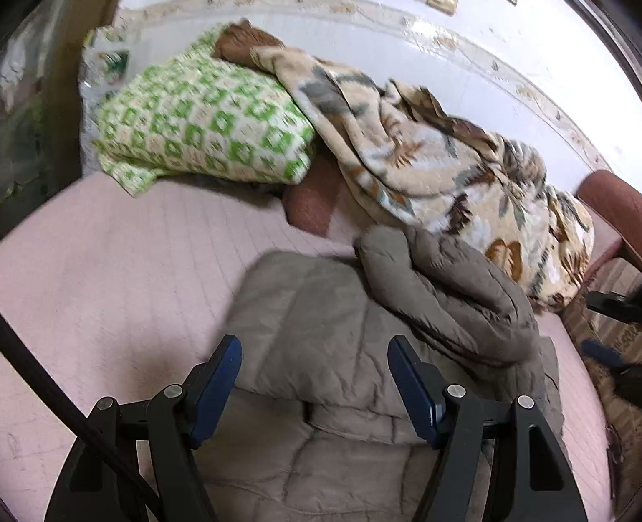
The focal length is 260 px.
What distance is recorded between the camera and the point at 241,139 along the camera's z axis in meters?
0.349

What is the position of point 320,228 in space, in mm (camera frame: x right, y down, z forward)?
(0, -63, 495)

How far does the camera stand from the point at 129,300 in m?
0.239

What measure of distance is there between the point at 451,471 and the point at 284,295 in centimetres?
21.4

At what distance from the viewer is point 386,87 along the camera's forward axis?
52.6cm

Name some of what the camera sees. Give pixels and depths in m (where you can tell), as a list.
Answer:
- leaf-print blanket (443,168): 0.440 m
- cushioned headboard (618,206)
- checked quilt (205,126): 0.343 m
- puffer jacket (317,327): 0.217 m
- quilted mattress (109,264): 0.263 m
- wall (505,47)

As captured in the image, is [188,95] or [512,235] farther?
[512,235]

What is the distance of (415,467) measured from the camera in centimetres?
15.9

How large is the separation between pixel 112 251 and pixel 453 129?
68.6 centimetres

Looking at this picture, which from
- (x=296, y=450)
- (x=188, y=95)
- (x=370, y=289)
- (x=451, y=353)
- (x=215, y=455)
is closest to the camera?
(x=215, y=455)

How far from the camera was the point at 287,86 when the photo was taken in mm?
354

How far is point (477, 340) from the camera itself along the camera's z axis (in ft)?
0.693

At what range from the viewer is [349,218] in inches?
18.94

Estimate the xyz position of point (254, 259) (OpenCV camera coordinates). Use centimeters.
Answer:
(-9.9, -0.3, 37.2)

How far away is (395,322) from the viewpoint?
0.239m

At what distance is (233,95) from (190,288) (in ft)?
1.010

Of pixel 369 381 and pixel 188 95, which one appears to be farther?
pixel 188 95

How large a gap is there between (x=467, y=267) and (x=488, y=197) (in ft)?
0.992
